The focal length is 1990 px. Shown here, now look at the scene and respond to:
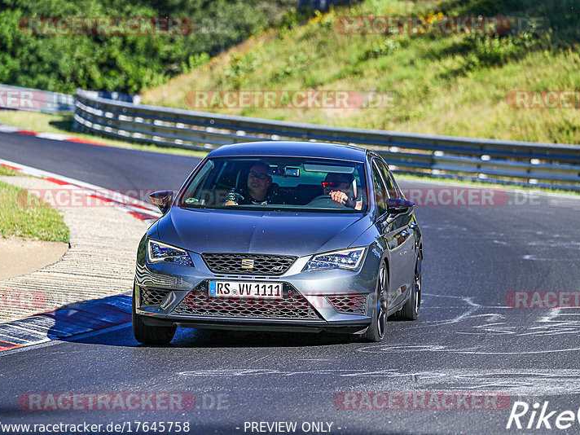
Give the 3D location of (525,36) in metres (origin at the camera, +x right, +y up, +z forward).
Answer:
(8.27, 6.38, 70.01)

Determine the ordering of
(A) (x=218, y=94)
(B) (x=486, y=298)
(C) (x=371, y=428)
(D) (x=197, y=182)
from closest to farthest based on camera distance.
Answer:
(C) (x=371, y=428)
(D) (x=197, y=182)
(B) (x=486, y=298)
(A) (x=218, y=94)

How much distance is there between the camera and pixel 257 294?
577 inches

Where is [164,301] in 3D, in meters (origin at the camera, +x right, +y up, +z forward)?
(-0.95, -0.64, 15.05)

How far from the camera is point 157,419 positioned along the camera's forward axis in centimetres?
1132

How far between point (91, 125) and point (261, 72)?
1763 centimetres

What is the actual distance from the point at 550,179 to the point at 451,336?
93.4 feet

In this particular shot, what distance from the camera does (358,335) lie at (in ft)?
53.5

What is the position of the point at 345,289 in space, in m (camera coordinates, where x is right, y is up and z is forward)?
(0.42, -0.54, 15.00)

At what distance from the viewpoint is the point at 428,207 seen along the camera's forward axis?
38.0m

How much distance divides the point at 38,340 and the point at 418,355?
10.2 feet

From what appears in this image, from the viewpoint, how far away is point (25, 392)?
1262 cm

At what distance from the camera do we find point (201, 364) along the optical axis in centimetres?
1432

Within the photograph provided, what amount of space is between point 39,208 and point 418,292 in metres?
10.9

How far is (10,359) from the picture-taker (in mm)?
14569

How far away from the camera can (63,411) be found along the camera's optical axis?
38.2ft

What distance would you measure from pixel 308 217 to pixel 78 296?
4.05 metres

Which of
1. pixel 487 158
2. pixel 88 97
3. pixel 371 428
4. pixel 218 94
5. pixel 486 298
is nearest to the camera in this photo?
pixel 371 428

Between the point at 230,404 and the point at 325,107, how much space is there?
188 feet

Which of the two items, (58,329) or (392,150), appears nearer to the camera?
(58,329)

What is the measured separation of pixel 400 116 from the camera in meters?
65.4

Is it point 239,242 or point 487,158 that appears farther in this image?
point 487,158

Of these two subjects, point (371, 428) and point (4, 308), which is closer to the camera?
point (371, 428)
